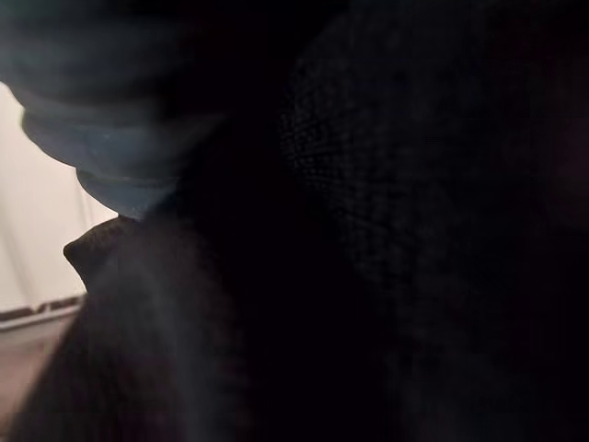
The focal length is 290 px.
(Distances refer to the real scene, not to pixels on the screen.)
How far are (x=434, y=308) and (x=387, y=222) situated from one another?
0.014 metres

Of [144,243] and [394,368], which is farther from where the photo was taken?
[144,243]

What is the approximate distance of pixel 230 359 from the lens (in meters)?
0.048

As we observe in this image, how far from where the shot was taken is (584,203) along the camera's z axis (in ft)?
0.102

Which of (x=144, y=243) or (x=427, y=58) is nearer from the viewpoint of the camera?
(x=427, y=58)

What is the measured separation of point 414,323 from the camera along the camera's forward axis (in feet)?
0.139

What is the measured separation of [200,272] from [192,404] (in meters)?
0.022

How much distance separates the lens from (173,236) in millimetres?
62

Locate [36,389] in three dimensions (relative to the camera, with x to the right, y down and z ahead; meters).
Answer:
(-0.042, 0.026, 0.049)

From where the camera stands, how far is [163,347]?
0.052m

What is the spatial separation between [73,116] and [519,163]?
7.8 centimetres

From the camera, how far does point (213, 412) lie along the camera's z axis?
45mm

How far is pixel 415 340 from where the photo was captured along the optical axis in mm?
42

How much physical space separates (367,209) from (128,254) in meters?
0.050

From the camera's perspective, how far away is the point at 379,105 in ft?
0.147

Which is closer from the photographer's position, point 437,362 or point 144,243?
point 437,362

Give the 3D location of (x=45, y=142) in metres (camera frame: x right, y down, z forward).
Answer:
(-0.058, -0.023, 0.072)

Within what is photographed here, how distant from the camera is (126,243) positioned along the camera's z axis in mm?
65

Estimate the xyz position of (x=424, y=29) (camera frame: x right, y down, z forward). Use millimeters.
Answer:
(20, -29, 40)

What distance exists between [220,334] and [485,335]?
0.127 feet
